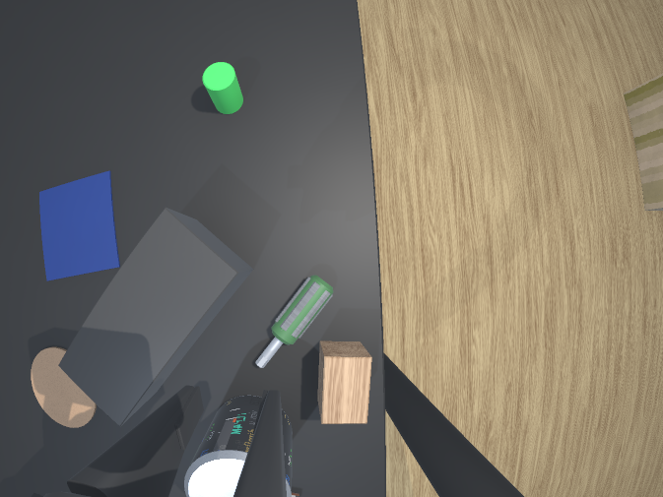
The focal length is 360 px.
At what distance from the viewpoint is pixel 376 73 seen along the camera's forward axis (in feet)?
3.850

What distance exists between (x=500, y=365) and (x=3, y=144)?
1452 millimetres

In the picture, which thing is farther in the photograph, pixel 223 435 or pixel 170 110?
pixel 170 110

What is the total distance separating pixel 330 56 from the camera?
32.2 cm

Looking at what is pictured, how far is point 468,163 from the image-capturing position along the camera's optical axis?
3.918ft

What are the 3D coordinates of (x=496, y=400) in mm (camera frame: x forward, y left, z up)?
(1181, -613, -567)

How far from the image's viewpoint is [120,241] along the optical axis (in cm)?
29.9

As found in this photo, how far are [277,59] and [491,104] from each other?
3.832 feet

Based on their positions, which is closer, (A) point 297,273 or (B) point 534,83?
(A) point 297,273

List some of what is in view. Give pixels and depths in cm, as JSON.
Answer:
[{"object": "coaster", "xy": [59, 391], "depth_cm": 28.2}, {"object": "box", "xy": [152, 313], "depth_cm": 22.2}, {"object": "tile", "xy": [79, 227], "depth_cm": 29.3}, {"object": "cylinder", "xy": [223, 88], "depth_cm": 26.0}, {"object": "screwdriver", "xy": [298, 315], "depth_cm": 28.9}, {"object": "block", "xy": [344, 382], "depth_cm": 26.0}]

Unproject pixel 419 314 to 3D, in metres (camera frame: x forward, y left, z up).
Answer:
(1.161, -0.289, -0.218)

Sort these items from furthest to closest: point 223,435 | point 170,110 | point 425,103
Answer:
point 425,103 > point 170,110 > point 223,435

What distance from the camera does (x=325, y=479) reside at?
310 millimetres

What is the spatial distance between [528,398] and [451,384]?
1.205 feet

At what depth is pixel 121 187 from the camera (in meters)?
0.300

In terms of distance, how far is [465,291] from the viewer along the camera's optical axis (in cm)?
117.9

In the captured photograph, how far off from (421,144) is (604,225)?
0.906 metres

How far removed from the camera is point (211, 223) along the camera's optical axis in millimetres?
308
